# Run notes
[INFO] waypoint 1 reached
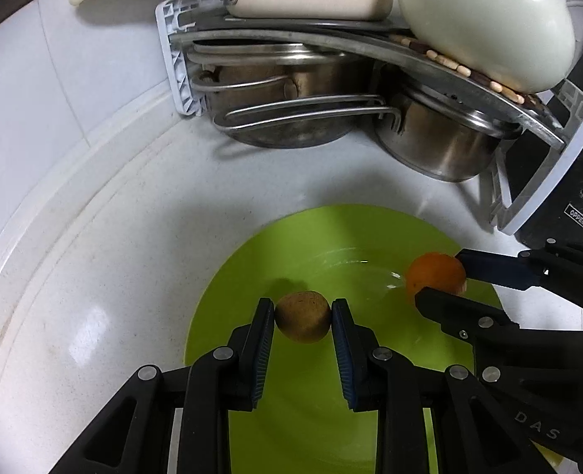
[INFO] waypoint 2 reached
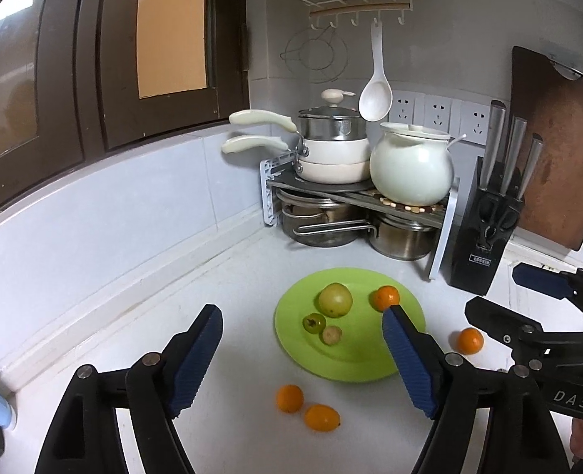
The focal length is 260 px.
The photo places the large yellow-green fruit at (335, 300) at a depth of 347 millimetres.
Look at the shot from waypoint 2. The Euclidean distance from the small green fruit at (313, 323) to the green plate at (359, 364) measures 85 millimetres.
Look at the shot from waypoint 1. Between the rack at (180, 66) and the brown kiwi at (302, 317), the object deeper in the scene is the rack.
